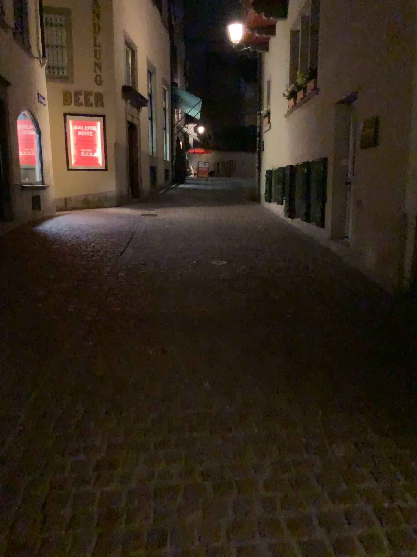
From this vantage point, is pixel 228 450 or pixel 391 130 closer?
pixel 228 450

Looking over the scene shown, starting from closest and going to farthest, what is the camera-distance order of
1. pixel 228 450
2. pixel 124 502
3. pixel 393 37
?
1. pixel 124 502
2. pixel 228 450
3. pixel 393 37

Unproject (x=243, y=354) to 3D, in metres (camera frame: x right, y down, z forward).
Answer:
(0.24, 0.55, 3.10)

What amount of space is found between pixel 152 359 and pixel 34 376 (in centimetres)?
73

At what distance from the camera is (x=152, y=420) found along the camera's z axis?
2.34 m

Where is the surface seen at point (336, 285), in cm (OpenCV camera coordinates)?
(129, 13, 459)

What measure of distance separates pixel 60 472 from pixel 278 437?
984 millimetres

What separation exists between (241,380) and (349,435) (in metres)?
0.75

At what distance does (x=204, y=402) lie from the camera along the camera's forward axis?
249 centimetres

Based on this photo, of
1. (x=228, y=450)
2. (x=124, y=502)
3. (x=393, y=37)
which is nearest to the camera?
(x=124, y=502)

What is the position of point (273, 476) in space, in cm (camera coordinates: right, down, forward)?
(27, 84, 189)

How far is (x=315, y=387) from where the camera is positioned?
8.63 feet

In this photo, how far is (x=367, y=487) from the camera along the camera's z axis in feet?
5.94

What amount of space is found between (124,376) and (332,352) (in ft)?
4.53

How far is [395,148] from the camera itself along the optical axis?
4348mm

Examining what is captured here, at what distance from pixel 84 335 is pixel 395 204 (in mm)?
3120

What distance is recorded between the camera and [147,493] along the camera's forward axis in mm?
1824

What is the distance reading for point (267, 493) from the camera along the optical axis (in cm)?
180

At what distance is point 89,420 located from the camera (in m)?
2.36

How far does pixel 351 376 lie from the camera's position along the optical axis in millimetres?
2738

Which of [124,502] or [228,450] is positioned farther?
[228,450]

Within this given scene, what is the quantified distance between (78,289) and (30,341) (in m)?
1.32

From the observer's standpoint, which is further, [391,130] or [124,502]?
[391,130]
